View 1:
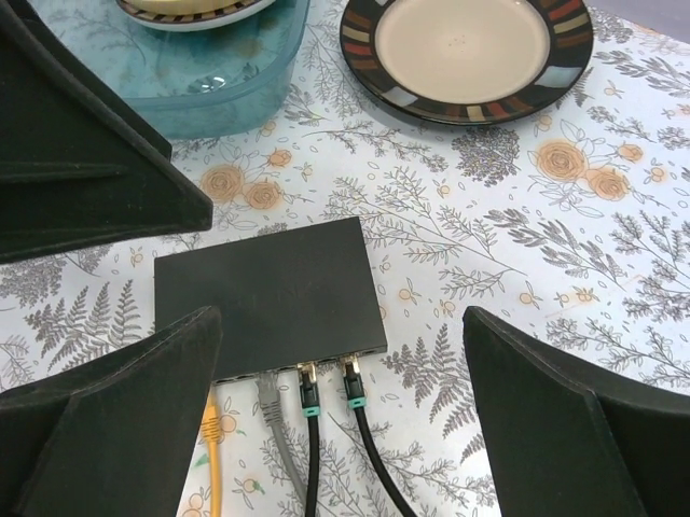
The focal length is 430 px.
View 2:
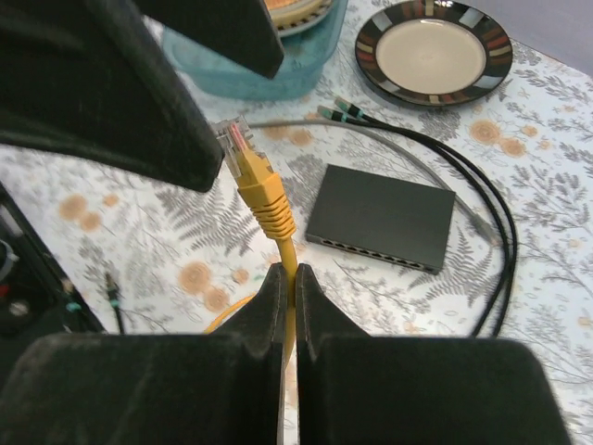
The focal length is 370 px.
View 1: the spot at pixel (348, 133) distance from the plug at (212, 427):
26.3 centimetres.
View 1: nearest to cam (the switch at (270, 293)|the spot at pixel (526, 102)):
The switch at (270, 293).
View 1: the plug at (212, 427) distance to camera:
28.3 centimetres.
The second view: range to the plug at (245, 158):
11.2 centimetres.
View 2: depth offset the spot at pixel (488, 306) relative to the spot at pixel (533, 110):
-10.8 centimetres.
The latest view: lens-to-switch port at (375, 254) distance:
42.1 centimetres.
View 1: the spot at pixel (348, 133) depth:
37.9 centimetres.
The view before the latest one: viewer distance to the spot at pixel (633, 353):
28.9 centimetres.
